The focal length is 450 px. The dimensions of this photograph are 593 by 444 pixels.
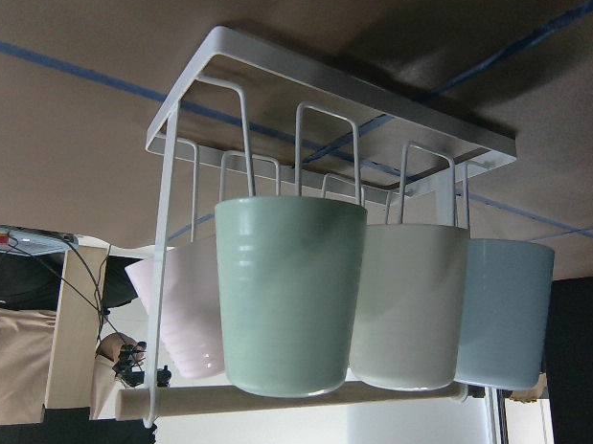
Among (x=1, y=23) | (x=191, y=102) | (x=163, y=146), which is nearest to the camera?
(x=1, y=23)

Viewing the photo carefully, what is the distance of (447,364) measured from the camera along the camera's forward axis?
9.02 inches

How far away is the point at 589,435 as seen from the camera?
0.919 meters

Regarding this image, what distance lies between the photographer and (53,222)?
545 mm

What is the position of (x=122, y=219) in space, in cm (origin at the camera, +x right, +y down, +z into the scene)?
(-20.6, -0.3, 52.6)

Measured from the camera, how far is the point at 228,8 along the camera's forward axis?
199 mm

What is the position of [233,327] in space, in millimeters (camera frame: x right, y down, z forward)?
(-28, 47, 196)

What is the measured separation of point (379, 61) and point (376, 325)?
138mm

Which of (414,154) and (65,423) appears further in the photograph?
(65,423)

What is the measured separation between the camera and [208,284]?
0.903 ft

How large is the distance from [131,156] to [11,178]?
13.6cm

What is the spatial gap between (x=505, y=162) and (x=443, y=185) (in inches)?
2.28

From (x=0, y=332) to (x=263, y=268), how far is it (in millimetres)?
1572

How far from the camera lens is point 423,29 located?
21.0cm

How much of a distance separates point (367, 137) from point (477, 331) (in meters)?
0.148

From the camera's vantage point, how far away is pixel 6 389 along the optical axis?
139.3 cm

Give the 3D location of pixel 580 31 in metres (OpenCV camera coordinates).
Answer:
(0.134, -0.090, 0.210)

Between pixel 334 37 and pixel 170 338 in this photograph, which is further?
pixel 170 338

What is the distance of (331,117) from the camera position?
0.956 ft

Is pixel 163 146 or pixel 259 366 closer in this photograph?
pixel 259 366

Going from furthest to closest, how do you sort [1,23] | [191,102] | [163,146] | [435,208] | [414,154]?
1. [435,208]
2. [414,154]
3. [163,146]
4. [191,102]
5. [1,23]

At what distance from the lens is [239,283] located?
19.4 cm

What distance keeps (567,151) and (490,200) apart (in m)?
0.118
